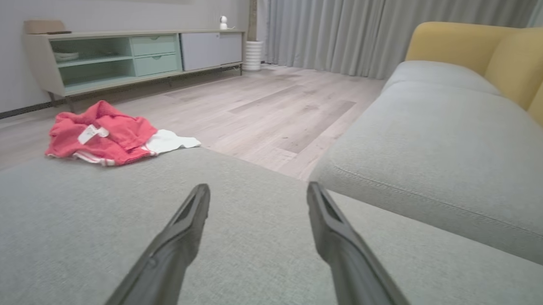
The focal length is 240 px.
Operator: what is distance of the surface at (488,65) to the camera
A. 14.0 ft
B. 6.7 ft
Robot: B
Operator: How far does the surface at (212,105) lie from the point of view of this shot?
A. 3.4 ft
B. 6.4 ft
Robot: B
Operator: Let me know the depth of the surface at (13,16).
A. 8.1 ft
B. 4.6 ft
Robot: B
Operator: Using depth, how far is the surface at (488,65) from the surface at (445,26)?
A. 1.6 ft
B. 4.2 ft
C. 2.6 ft
D. 6.8 ft
Robot: A
